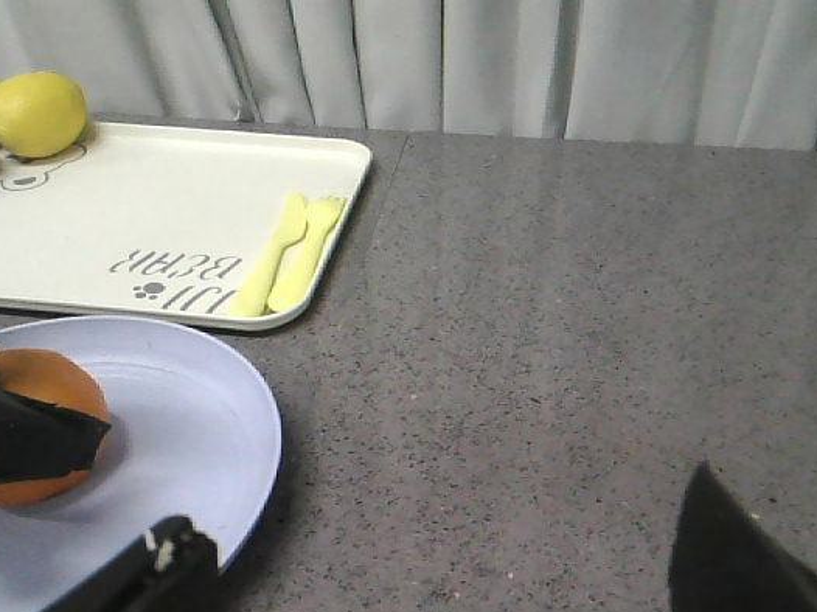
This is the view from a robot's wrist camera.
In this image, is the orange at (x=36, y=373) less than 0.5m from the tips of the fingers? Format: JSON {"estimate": true}
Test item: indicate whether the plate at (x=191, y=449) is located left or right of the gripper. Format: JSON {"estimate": "left"}
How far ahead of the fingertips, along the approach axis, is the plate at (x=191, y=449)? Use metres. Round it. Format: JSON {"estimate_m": 0.25}
